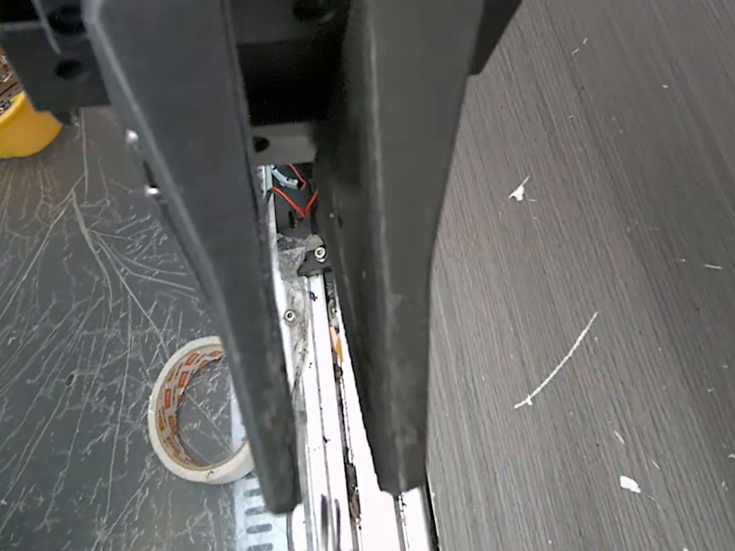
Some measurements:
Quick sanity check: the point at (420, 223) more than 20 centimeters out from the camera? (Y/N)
N
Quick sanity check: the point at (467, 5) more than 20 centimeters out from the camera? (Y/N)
N
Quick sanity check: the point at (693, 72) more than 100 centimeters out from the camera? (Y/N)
N
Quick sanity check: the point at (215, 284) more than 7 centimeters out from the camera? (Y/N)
Y
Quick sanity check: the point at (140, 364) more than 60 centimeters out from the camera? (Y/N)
N
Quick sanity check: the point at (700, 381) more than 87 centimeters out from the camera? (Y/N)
N
